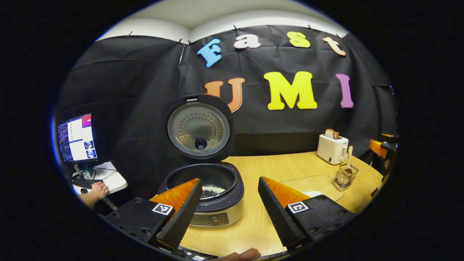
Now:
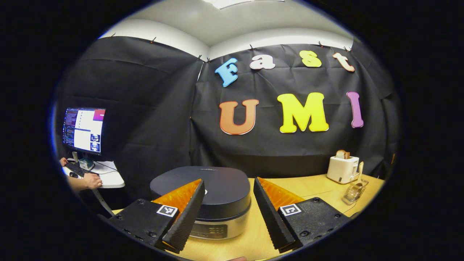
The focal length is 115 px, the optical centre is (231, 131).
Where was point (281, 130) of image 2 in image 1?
[269, 107]
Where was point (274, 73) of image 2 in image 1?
[260, 51]
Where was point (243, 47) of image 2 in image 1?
[226, 28]
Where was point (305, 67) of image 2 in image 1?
[292, 46]
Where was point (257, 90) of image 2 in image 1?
[242, 69]
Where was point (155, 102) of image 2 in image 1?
[139, 92]
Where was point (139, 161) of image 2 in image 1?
[134, 154]
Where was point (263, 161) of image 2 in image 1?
[253, 139]
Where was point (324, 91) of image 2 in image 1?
[312, 70]
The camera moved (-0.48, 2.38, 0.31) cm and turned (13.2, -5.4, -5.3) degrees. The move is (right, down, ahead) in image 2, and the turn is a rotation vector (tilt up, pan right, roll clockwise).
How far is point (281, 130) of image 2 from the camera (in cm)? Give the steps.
Match in image 1: (269, 107)
Lens distortion: too large to triangulate
Depth by eye ≈ 65.6 cm
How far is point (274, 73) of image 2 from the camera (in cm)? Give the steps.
Match in image 1: (260, 51)
Lens distortion: too large to triangulate
Depth by eye ≈ 70.7 cm
